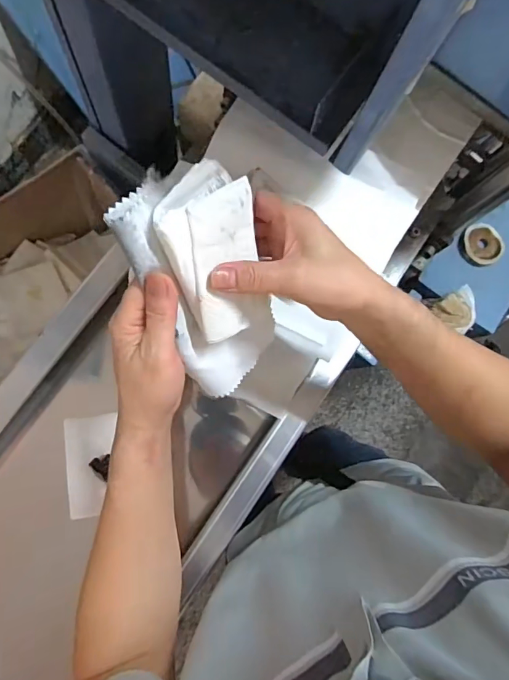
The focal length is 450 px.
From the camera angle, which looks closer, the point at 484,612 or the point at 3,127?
the point at 484,612

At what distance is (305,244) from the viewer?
332mm

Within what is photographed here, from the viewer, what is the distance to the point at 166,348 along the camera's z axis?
32.3 centimetres

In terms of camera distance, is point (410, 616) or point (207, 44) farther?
point (207, 44)

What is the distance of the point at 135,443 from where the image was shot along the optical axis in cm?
34.6

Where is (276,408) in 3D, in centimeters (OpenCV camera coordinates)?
(2.6, 7.9, 52.7)

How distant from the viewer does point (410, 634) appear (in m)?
0.275

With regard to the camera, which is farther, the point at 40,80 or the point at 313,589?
the point at 40,80

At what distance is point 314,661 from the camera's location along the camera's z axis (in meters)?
0.304

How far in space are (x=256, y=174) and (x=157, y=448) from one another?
0.922 feet

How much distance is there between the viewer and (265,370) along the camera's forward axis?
53.0 cm

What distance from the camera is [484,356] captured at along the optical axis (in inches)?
15.08

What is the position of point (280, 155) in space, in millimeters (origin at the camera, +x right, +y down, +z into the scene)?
(28, -201, 493)

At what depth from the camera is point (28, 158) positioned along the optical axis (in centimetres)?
146.9

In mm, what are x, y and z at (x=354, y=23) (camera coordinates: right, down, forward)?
(91, -286, 408)

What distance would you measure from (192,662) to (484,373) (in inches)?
13.13

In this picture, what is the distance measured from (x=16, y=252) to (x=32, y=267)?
0.040 meters

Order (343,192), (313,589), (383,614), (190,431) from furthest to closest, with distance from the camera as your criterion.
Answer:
(190,431)
(343,192)
(313,589)
(383,614)

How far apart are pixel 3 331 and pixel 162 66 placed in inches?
21.62

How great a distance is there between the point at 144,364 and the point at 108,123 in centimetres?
52.1

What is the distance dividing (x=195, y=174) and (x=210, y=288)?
0.078m

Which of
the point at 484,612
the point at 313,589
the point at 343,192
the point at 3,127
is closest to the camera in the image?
the point at 484,612

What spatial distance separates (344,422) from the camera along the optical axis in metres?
1.535
